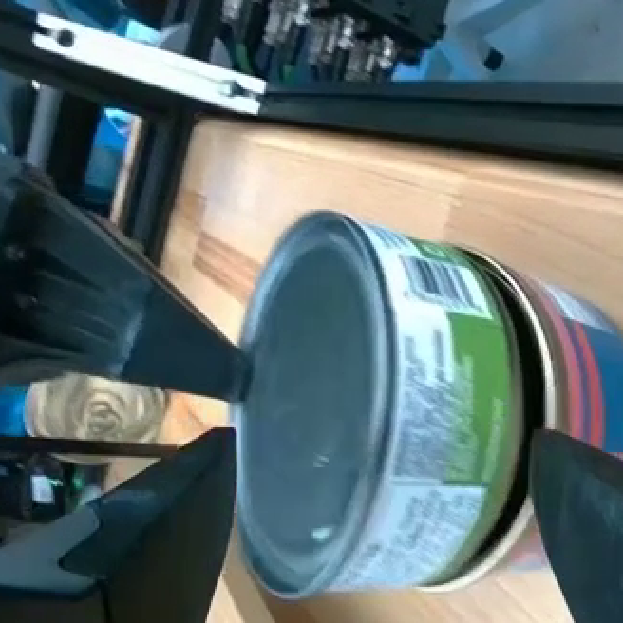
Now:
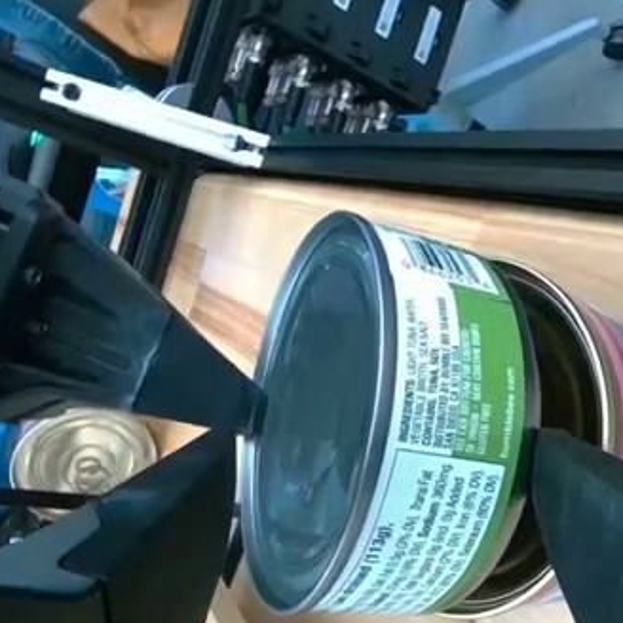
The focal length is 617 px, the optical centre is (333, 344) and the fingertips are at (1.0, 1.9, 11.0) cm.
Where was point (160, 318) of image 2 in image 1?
[142, 289]
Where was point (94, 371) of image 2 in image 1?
[81, 342]
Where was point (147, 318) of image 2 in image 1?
[130, 289]
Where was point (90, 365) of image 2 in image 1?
[77, 336]
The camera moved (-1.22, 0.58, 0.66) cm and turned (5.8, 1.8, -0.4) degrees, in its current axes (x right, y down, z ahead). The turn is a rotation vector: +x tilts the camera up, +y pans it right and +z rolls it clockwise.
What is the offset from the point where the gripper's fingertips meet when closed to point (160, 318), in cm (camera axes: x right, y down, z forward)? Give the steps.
In image 1: (142, 289)
Lens distortion: small
Corrected for the turn = (142, 289) rotated by (-5.8, -1.8, 0.4) degrees = (122, 350)
Disparity in x = 122 − 160 = -38 px
Pixels from centre = 122 − 333 = -211 px
Depth = (focal length × move right − pixels from centre × move ahead) / disparity = (617 × (-1.22) − (-211) × 0.66) / (-38) = (-752.74 − (-139.26)) / (-38) = -613.48 / (-38) = 16.1 cm
Right of the camera = (x − centre x) × depth / focal length = (160 − 333) × 16.1 / 617 = -4.5 cm
Down from the camera = (y − centre y) × depth / focal length = (318 − 344) × 16.1 / 617 = -0.7 cm
Offset = (right, down, depth) − fingertips = (-4.5, -0.7, 16.1) − (1.0, 1.9, 11.0) = (-5.5, -2.6, 5.1) cm
Between the fingers? no
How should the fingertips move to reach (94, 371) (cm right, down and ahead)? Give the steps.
In image 1: (81, 342)
Lens distortion: small
Corrected for the turn = (81, 342) rotated by (-5.8, -1.8, 0.4) degrees = (57, 403)
Disparity in x = 57 − 94 = -37 px
Pixels from centre = 57 − 333 = -276 px
Depth = (focal length × move right − pixels from centre × move ahead) / disparity = (617 × (-1.22) − (-276) × 0.66) / (-37) = (-752.74 − (-182.16)) / (-37) = -570.58 / (-37) = 15.4 cm
Right of the camera = (x − centre x) × depth / focal length = (94 − 333) × 15.4 / 617 = -6.0 cm
Down from the camera = (y − centre y) × depth / focal length = (371 − 344) × 15.4 / 617 = 0.7 cm
Offset = (right, down, depth) − fingertips = (-6.0, 0.7, 15.4) − (1.0, 1.9, 11.0) = (-7.0, -1.2, 4.4) cm
Between the fingers? no
